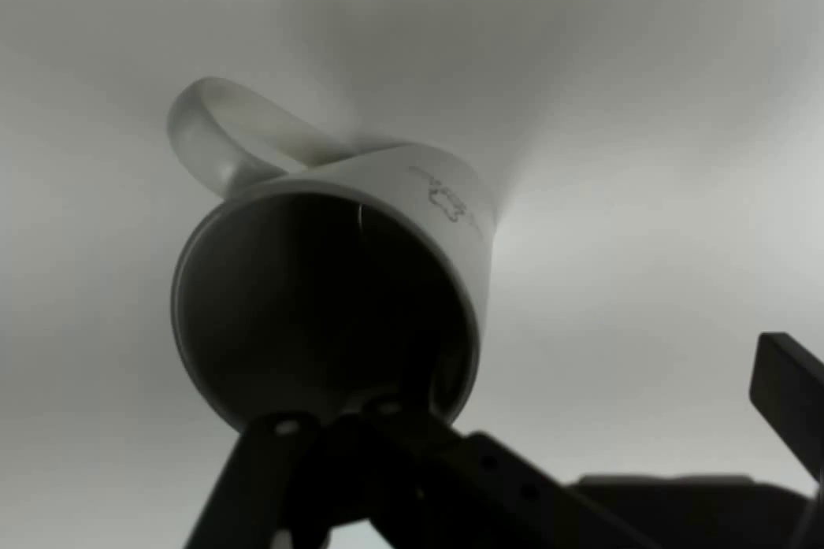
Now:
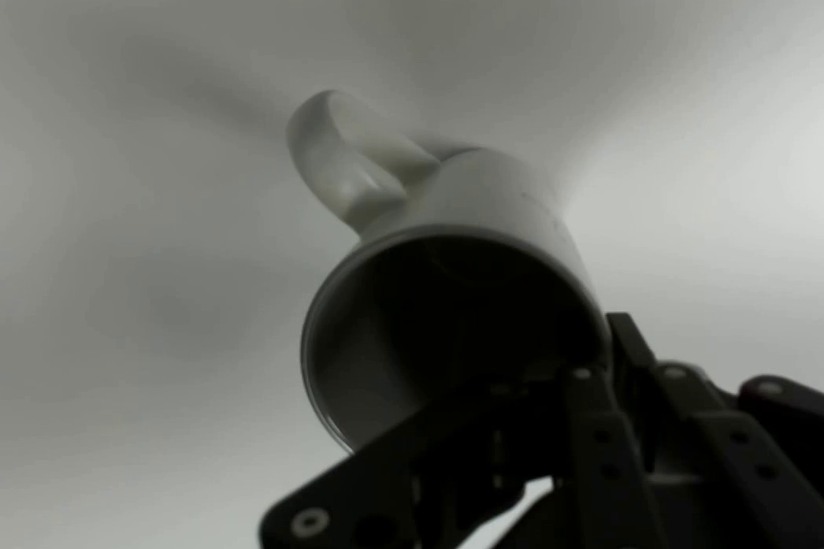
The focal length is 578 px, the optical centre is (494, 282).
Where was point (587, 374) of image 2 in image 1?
on the gripper
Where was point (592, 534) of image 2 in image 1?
on the gripper
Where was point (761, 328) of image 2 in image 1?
[768, 293]
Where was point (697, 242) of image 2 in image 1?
[681, 198]
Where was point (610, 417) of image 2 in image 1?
on the gripper
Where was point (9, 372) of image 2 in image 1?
[42, 353]
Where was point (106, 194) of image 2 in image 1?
[103, 181]
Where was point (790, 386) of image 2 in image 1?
on the gripper
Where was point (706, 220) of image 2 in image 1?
[688, 173]
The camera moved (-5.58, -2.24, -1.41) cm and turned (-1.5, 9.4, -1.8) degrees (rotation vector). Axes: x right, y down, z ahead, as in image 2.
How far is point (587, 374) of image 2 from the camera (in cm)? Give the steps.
In image 1: it moves with the camera, so can't triangulate
Depth by eye ≈ 12.8 cm
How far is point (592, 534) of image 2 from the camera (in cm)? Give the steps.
In image 1: it moves with the camera, so can't triangulate
Depth by eye ≈ 7.4 cm
